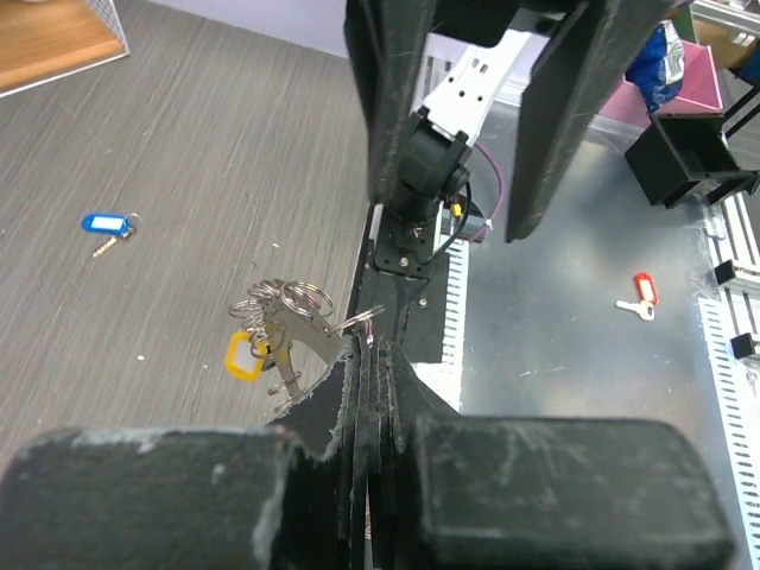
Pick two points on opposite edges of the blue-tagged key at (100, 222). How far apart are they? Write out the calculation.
Physical size ~ 4.8 cm
Opposite edges: (83, 220), (129, 226)
Size in pixels = sqrt((129 - 83)**2 + (226 - 220)**2) = 46 px
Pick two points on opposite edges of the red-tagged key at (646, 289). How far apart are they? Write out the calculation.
Physical size ~ 4.3 cm
Opposite edges: (641, 273), (651, 303)
Size in pixels = sqrt((651 - 641)**2 + (303 - 273)**2) = 32 px
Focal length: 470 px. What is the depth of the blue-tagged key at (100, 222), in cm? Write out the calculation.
Distance from the camera = focal length * physical size / size in pixels = 470 * 4.8 / 46 = 49.0 cm
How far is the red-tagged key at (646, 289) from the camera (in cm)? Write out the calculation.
Distance from the camera = focal length * physical size / size in pixels = 470 * 4.3 / 32 = 63.2 cm
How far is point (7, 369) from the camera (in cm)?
42.3
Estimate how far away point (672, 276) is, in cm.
64.7
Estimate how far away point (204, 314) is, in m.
0.487
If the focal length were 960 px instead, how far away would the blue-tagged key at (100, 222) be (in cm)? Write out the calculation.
Distance from the camera = focal length * physical size / size in pixels = 960 * 4.8 / 46 = 100.2 cm
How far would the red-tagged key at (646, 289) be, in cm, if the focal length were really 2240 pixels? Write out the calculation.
Distance from the camera = focal length * physical size / size in pixels = 2240 * 4.3 / 32 = 301.0 cm
